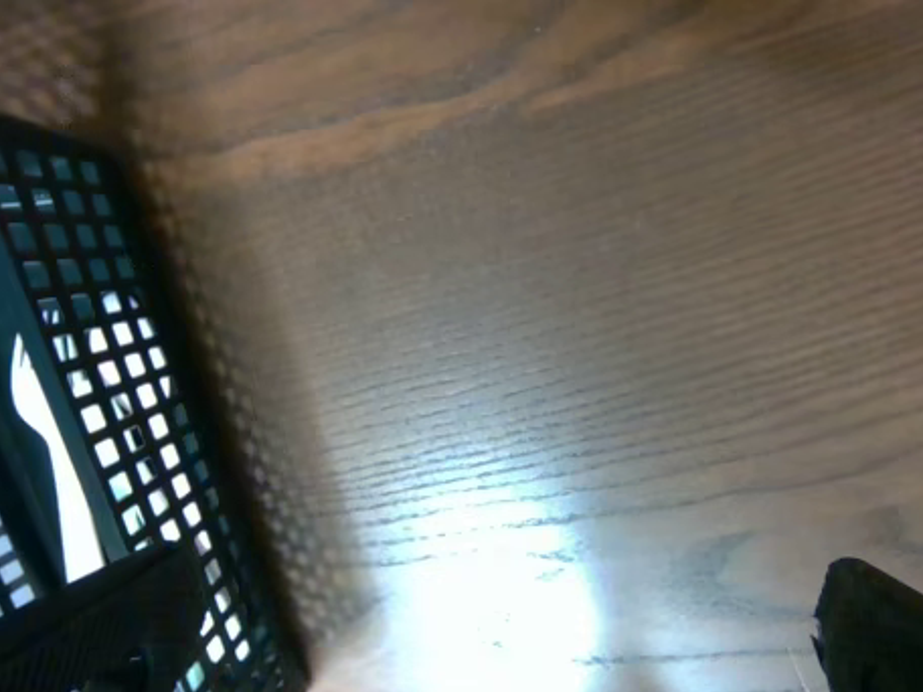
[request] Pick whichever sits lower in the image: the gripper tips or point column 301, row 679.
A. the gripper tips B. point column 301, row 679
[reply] B.
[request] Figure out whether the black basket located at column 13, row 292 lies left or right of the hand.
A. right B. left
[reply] B.
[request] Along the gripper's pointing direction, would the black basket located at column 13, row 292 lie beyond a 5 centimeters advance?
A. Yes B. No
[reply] A.
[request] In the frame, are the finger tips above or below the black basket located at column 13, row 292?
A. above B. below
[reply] B.
